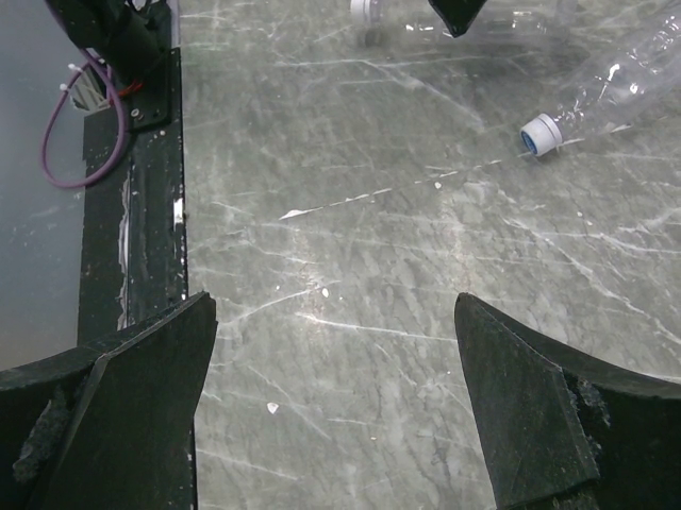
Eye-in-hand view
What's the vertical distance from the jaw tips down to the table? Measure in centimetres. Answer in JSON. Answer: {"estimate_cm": 20.9}
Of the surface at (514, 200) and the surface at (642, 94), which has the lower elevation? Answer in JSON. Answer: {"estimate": "surface at (514, 200)"}
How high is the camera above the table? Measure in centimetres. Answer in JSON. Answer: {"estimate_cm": 35.2}
